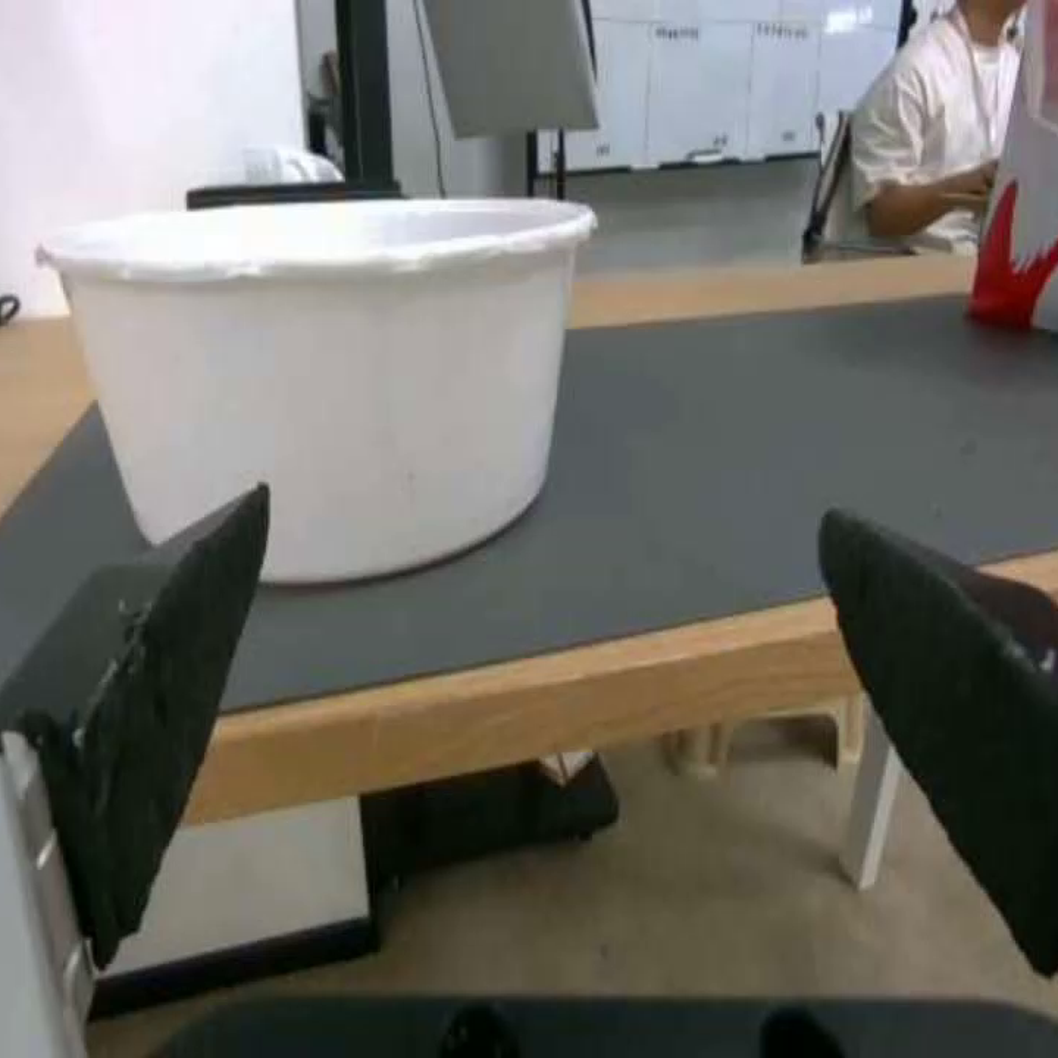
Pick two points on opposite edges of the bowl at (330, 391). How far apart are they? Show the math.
True span ≈ 18.4 cm
Opposite edges: (98, 403), (559, 381)
Apparent span = sqrt((559 - 98)^2 + (403 - 381)^2) = 462 px
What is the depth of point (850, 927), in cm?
111.1
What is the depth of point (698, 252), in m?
3.121
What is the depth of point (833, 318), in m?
0.642
